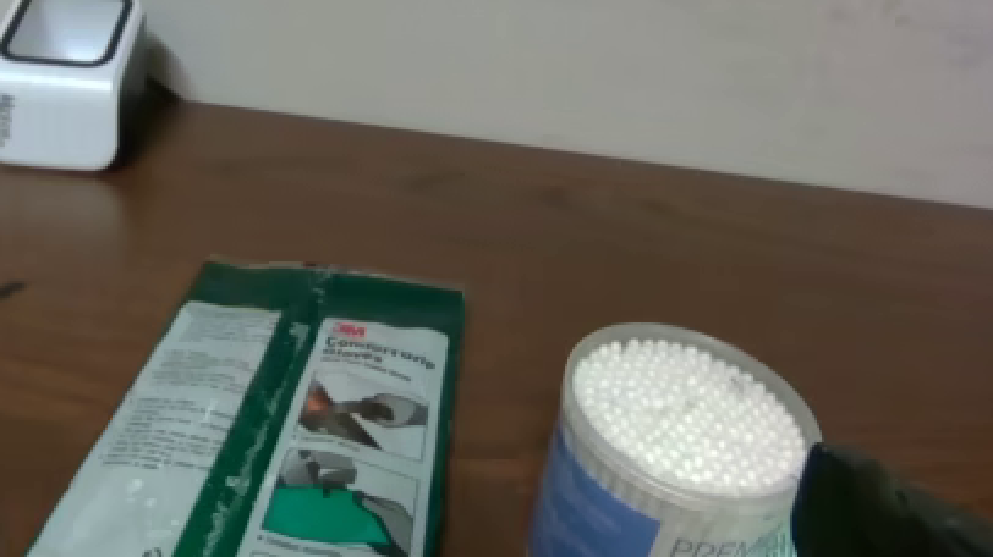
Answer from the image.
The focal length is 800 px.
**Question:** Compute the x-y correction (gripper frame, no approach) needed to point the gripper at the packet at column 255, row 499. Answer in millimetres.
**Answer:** left by 44, then down by 131

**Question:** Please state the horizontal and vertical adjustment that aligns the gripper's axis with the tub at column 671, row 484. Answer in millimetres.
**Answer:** right by 84, then down by 90

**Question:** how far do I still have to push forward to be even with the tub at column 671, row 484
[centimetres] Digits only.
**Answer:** 10.6

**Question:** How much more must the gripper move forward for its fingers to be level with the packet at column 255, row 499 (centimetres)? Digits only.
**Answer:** 14.2

